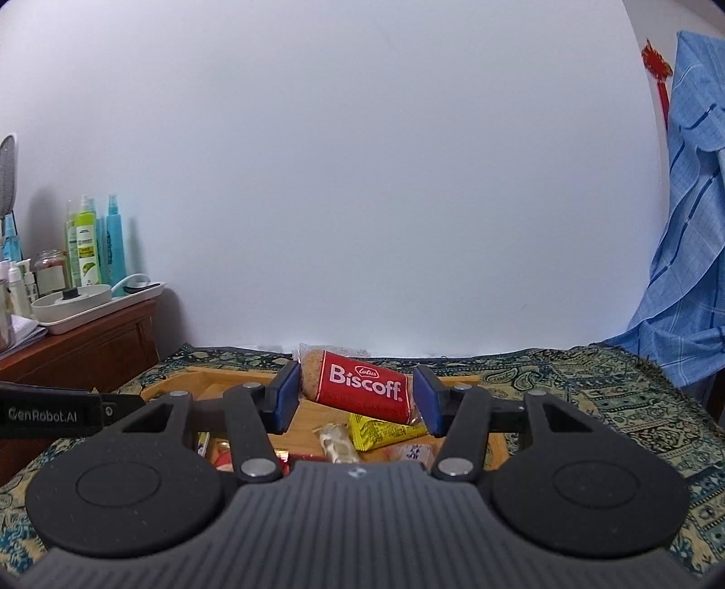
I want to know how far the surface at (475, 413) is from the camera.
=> 78 millimeters.
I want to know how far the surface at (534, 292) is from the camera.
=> 535 millimeters.
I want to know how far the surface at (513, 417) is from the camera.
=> 82 millimeters.
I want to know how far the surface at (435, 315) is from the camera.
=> 565 millimeters.
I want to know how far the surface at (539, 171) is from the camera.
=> 491 millimeters.
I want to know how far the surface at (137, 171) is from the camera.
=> 585 millimeters.
